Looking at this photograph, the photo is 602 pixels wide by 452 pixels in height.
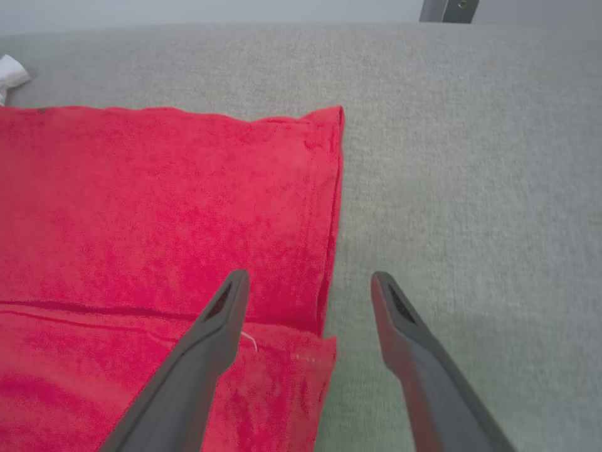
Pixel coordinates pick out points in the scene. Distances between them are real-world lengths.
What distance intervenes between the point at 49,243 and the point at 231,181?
0.124 metres

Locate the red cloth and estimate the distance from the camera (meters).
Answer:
[93,207], 0.204 meters

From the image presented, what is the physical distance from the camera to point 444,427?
2.43 inches

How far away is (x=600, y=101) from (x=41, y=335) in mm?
410

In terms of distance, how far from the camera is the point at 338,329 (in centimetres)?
16.7

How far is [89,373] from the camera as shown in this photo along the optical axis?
16.7cm

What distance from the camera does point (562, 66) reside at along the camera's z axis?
0.237m

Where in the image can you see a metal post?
[448,9]

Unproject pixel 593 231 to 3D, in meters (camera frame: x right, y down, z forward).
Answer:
(0.177, 0.004, 0.179)

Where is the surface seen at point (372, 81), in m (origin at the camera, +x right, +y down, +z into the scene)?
(0.055, -0.112, 0.236)

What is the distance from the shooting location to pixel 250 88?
0.787 ft

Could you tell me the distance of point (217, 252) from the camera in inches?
7.23

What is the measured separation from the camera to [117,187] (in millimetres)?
208

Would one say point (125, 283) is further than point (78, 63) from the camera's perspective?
No

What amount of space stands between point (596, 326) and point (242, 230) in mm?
204

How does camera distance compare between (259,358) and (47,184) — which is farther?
(47,184)

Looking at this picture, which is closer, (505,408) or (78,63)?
(505,408)

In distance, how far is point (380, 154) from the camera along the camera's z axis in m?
0.206

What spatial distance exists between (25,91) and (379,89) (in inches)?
12.05
